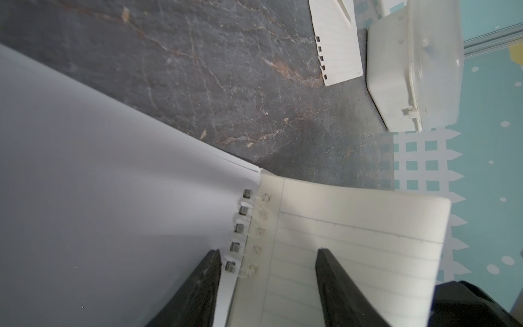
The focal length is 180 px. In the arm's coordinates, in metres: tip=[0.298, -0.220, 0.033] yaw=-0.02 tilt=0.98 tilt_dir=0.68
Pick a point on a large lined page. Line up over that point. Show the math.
Large lined page: pixel (380, 229)
Where the gripper would land: (242, 253)
Offset right in the picture ≈ 0.033 m
Offset up in the picture ≈ 0.017 m
Picture right, in the arm's axes = (cos(yaw), sin(yaw)) = (cos(-0.02), sin(-0.02)) = (1.000, -0.020)
Picture up, in the arm's axes = (-sin(yaw), cos(yaw)) = (0.020, 1.000)
Move = offset right * picture right + offset up * picture up = 0.033 * (1.000, -0.020) + 0.017 * (0.020, 1.000) = (0.033, 0.016) m
Target = tip + move = (0.298, -0.220) + (0.033, 0.016) = (0.331, -0.204) m
Length of the move = sqrt(0.033^2 + 0.016^2) = 0.037 m
Lined up to begin with (within 0.02 m)? 0.037 >= 0.02, so no
